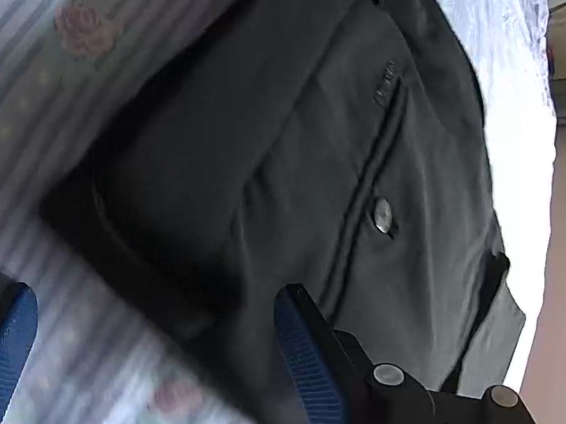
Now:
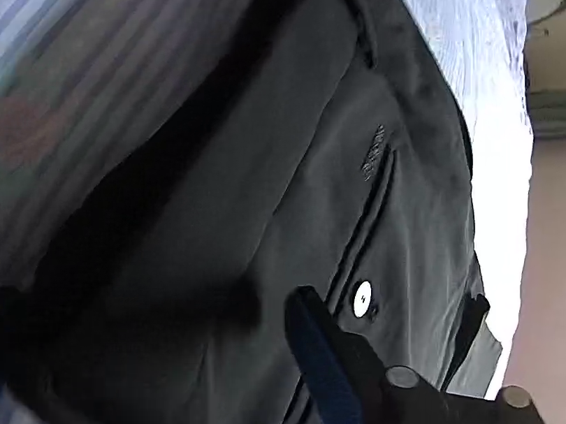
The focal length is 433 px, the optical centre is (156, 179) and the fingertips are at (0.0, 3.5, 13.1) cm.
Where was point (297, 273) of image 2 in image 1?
[318, 173]
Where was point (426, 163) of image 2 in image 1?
[438, 104]
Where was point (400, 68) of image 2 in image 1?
[407, 11]
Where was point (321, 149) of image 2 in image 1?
[334, 64]
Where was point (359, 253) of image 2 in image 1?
[377, 170]
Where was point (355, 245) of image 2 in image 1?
[373, 162]
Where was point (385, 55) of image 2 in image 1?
out of view
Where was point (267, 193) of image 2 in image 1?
[284, 85]
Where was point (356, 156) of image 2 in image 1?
[369, 84]
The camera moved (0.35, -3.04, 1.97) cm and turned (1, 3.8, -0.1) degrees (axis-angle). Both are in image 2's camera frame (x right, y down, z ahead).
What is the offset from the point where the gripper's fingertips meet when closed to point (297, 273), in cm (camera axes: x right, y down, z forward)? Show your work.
In image 1: (318, 173)
Lens distortion: small
With the camera's turn undone = (318, 173) rotated by (-1, -3.8, 0.1) degrees = (286, 181)
Shift in y = 181 - 273 = -92 px
Pixels from centre = 181 - 179 = 2 px
Depth = (focal length * move down - pixels from centre * move ahead) / shift = (433 * (-3.04) - 2 * 1.97) / (-92) = (-1316.32 - 3.94) / (-92) = -1320.26 / (-92) = 14.4 cm
Right of the camera: about 4.9 cm
Down from the camera: about 3.3 cm
From the fingertips = (right, down, depth) - fingertips = (4.9, 3.3, 14.4) - (0.0, 3.5, 13.1) = (4.9, -0.2, 1.3) cm
Is that point where the fingertips would close? maybe
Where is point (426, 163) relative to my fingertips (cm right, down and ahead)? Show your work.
In image 1: (438, 104)
Lens distortion: too large to triangulate
Depth by eye: about 21.2 cm
Right of the camera: about 15.4 cm
Down from the camera: about -0.9 cm
From the fingertips = (right, down, depth) - fingertips = (15.4, -0.9, 21.2) - (0.0, 3.5, 13.1) = (15.4, -4.4, 8.1) cm
Is that point where the fingertips would close? no
